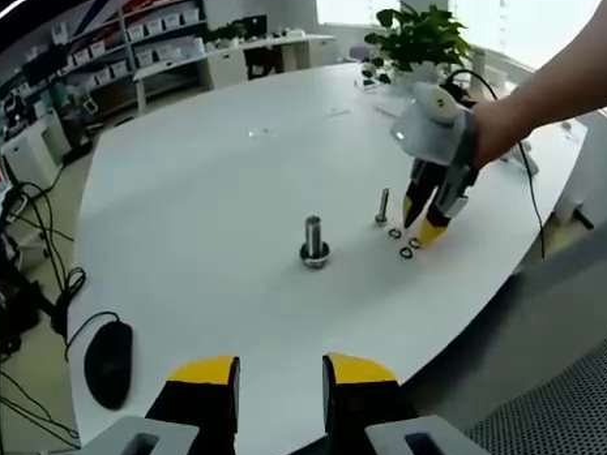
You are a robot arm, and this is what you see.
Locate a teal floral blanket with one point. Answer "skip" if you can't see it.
skip
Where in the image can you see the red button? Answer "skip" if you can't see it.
skip
Give the pixel coordinates of a potted plant. Answer "skip" if you can't see it.
(417, 38)
Give the pixel coordinates of a large stud. Answer "skip" if you can't see it.
(313, 240)
Give a pixel on any washers, and its distance along the optical axis in inches. Answer "skip" if you can't see it.
(406, 252), 14 inches
Give a pixel on the black mouse, and its distance along the optical axis in inches. Answer "skip" if you can't see it.
(108, 361), 9 inches
